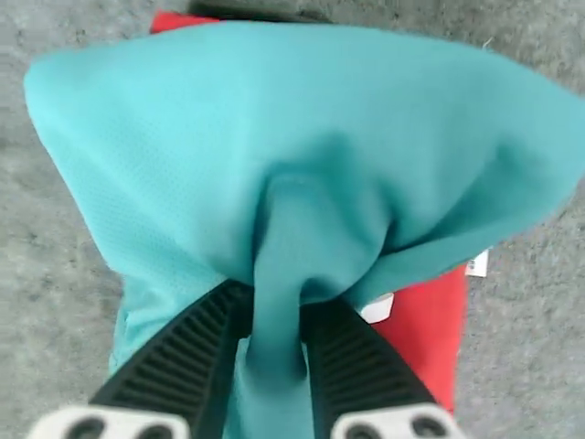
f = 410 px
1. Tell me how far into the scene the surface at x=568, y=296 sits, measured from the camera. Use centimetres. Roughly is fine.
About 24 centimetres.
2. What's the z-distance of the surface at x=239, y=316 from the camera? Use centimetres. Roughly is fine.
About 11 centimetres.
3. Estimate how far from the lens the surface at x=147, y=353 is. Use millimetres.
About 92 millimetres.
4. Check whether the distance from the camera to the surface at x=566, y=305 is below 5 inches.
No.
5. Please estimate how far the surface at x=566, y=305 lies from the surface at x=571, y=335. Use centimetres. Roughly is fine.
About 2 centimetres.
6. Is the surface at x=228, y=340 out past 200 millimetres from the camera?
No.
